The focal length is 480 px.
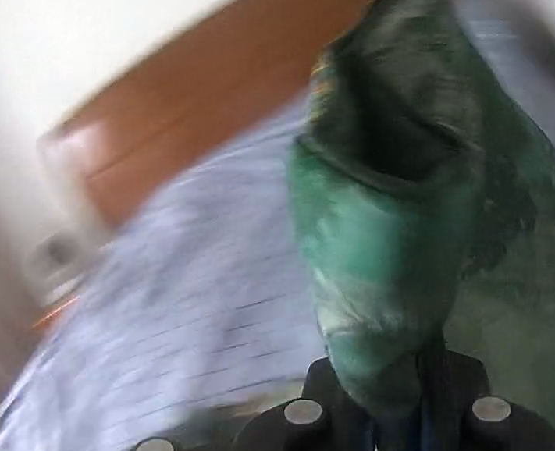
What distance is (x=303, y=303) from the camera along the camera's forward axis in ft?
2.456

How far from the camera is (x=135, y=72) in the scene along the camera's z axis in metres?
1.775

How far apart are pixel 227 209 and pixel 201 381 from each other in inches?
29.37

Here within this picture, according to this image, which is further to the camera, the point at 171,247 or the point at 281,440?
the point at 171,247

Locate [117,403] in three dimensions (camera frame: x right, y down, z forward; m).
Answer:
(-0.304, 0.319, 0.806)

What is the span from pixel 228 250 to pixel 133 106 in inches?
37.81

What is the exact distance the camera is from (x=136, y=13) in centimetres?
176.8

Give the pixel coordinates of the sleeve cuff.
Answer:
[434,202]

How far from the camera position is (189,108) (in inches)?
69.54

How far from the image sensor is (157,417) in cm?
69.6

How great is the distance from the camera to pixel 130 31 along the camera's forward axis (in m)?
1.802

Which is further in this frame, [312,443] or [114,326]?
[114,326]

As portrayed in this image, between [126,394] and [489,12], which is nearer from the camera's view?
[126,394]

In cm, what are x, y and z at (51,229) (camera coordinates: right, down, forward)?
(-115.9, 3.3, 226.1)

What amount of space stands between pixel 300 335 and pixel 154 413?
27.1 cm

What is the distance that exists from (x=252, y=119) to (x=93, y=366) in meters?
1.053

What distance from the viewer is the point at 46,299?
2.378 meters

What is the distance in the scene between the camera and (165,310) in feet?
3.464
